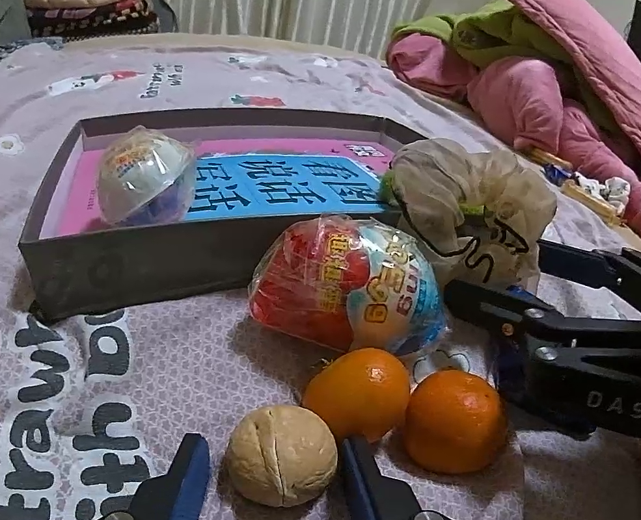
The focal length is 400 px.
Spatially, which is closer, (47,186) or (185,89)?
(47,186)

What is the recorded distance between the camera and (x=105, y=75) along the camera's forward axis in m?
0.543

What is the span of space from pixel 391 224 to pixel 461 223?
0.034m

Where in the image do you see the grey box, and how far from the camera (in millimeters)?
(129, 266), 145 millimeters

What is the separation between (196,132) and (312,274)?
0.836ft

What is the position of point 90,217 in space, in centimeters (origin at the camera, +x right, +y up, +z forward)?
(-12.8, 2.9, 20.1)

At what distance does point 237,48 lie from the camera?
0.845 m

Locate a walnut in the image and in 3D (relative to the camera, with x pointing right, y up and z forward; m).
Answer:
(282, 463), at (-0.009, -0.052, 0.093)

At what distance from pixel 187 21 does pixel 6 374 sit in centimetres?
284.9

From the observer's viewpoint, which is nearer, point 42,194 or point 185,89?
point 42,194

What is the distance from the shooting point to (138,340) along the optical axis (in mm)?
133

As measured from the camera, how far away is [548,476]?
12.4cm

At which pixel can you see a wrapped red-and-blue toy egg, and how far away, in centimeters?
[347,292], 13.5 centimeters

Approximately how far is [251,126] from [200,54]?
1.838 ft

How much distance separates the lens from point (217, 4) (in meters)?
2.294

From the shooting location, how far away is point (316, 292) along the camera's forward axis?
13.7 centimetres

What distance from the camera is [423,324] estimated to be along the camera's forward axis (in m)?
0.147

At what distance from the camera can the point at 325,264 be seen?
138 millimetres

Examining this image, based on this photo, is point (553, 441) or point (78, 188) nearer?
point (553, 441)

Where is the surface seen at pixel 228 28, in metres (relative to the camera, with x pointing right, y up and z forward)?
(-0.578, 1.655, 2.434)
